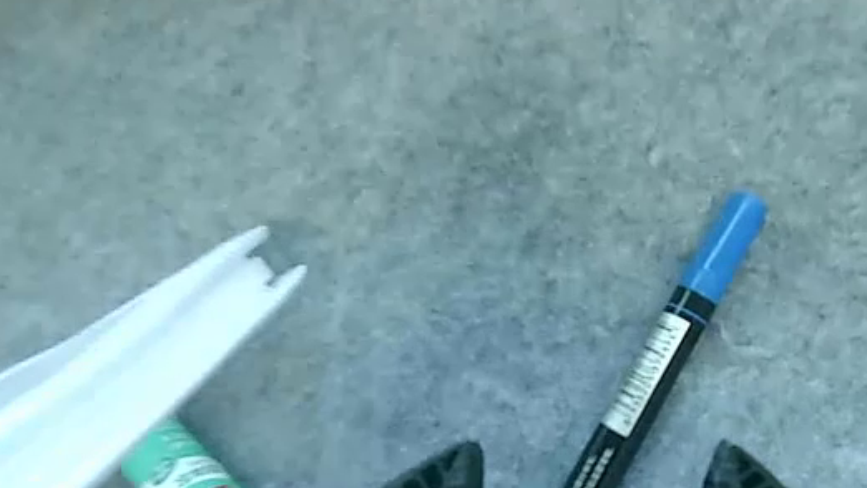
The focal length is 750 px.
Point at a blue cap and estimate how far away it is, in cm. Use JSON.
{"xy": [724, 246], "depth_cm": 17.1}
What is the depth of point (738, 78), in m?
0.196
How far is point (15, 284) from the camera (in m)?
0.310
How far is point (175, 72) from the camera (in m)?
0.309
